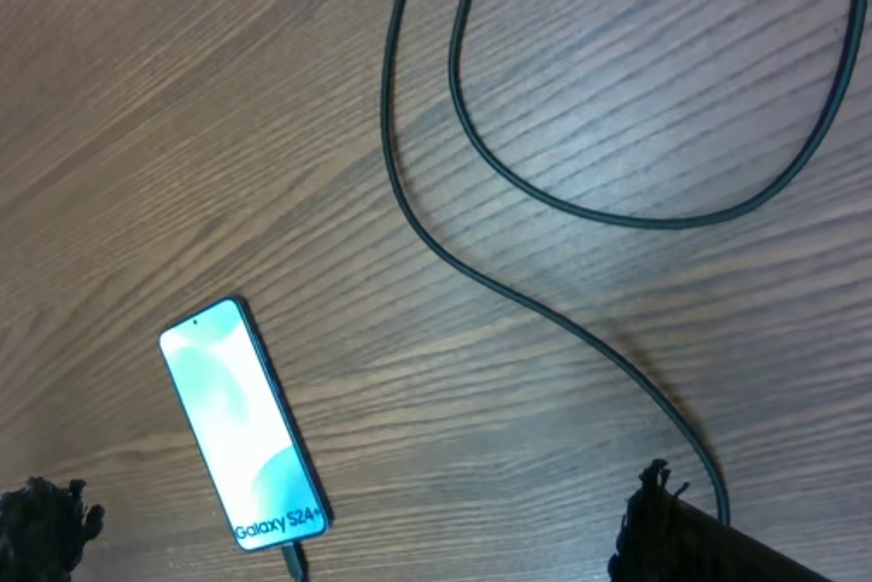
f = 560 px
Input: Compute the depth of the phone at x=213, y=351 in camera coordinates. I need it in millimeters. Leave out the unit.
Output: 364
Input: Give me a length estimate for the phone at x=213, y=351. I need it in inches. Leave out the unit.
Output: 6.2
